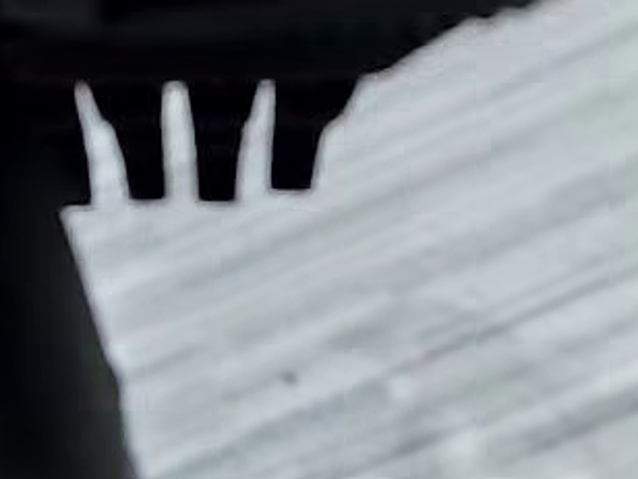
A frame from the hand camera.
<question>I'm wondering how far point (322, 200) is from point (413, 453). I need it in inches. No need to be exact.</question>
<answer>Roughly 10 inches in a straight line.</answer>
<question>How far is point (3, 399) to point (386, 384) in inches? No need to be exact.</question>
<answer>Looks like 22 inches.</answer>
<question>Report the depth value at point (322, 200). I need it in inches. No need to be exact.</question>
<answer>It's 26 inches away.</answer>
<question>What depth would a depth sensor at the camera report for point (467, 135) in inches? No need to be exact.</question>
<answer>Depth: 27 inches.</answer>
<question>At what distance from the camera does point (386, 384) appear in inches? No need to be exact.</question>
<answer>Around 24 inches.</answer>
<question>Straight-line distance, point (276, 382) to point (467, 135) in inches? No need to be exact.</question>
<answer>12 inches or so.</answer>
